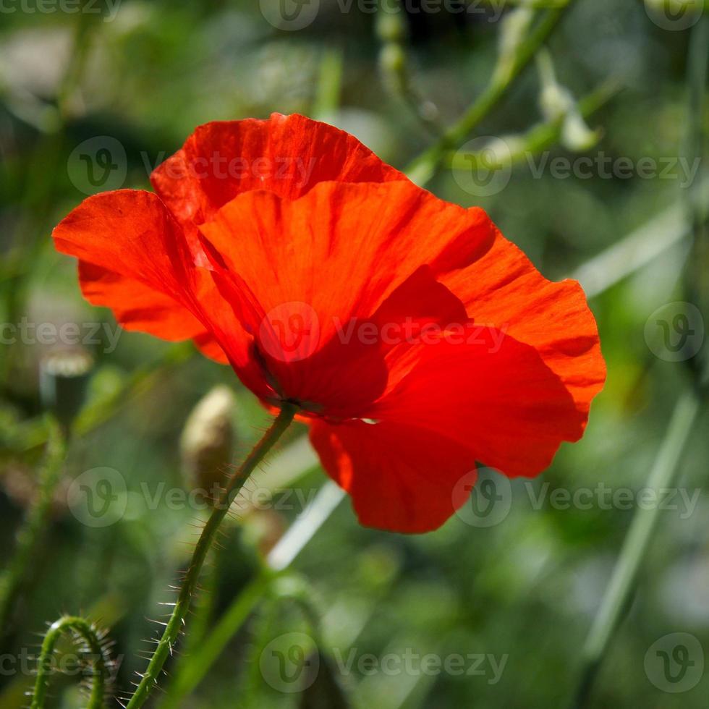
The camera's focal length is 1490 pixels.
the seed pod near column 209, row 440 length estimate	2 centimeters
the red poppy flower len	7 centimeters
